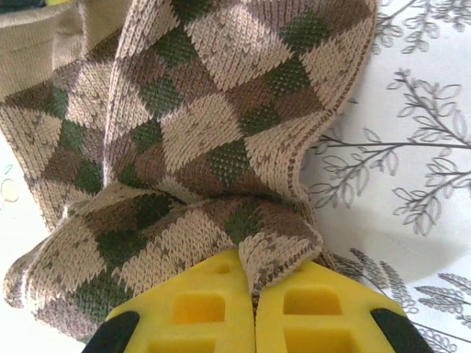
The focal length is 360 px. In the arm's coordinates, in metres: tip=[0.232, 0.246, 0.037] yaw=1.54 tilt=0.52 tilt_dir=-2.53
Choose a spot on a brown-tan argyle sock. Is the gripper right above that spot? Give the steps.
Brown-tan argyle sock: at (160, 102)
Going straight down, the gripper lands at: (278, 237)
Gap right in the image ~ -0.034 m
Gap up in the image ~ 0.045 m
Image right, in the arm's axes = (cos(yaw), sin(yaw)) = (cos(1.54), sin(1.54)) = (0.031, 1.000)
Image up, in the arm's axes = (-sin(yaw), cos(yaw)) = (-1.000, 0.031)
Move = gap right * image right + gap up * image up = -0.034 * (0.031, 1.000) + 0.045 * (-1.000, 0.031) = (-0.046, -0.033) m
New position = tip + move = (0.232, 0.246) + (-0.046, -0.033) = (0.186, 0.213) m
Length of the move = sqrt((-0.046)**2 + (-0.033)**2) = 0.057 m
Lined up (within 0.02 m)? 0.057 >= 0.02, so no
